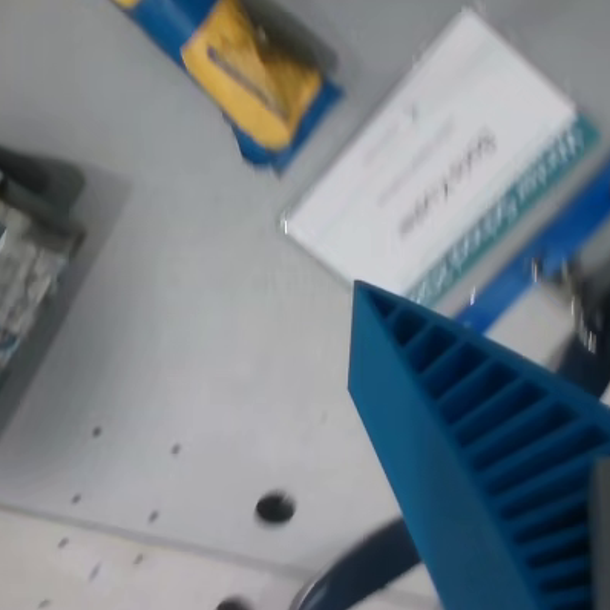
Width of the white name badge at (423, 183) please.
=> About 7.1 centimeters.
